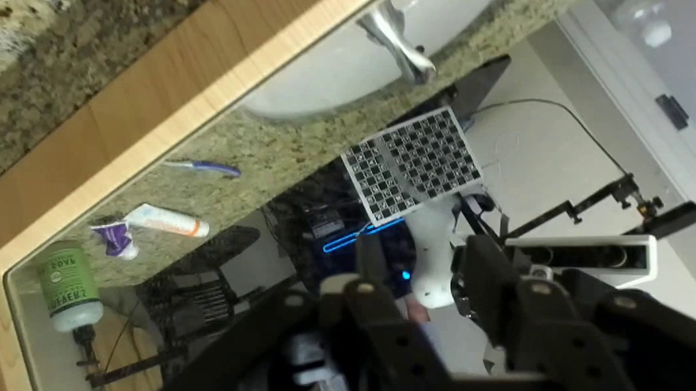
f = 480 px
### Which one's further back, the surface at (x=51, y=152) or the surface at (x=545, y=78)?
Looks like the surface at (x=545, y=78).

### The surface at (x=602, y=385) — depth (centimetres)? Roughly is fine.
The surface at (x=602, y=385) sits about 8cm away.

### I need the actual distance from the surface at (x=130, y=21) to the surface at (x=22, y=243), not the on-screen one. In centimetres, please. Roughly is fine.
It comes to 19cm.

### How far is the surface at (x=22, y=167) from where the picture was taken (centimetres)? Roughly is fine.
Depth: 37cm.

